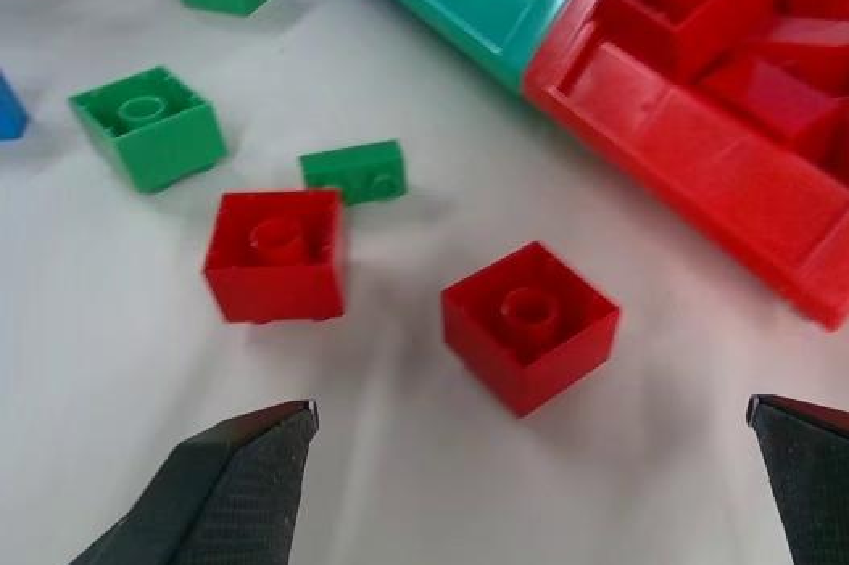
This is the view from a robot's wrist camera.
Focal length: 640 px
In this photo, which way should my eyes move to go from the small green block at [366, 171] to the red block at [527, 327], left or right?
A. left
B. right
B. right
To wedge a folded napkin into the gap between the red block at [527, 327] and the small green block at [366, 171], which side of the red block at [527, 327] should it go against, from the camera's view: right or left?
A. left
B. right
A. left
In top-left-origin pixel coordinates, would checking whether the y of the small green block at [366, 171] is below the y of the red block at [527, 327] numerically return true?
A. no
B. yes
B. yes
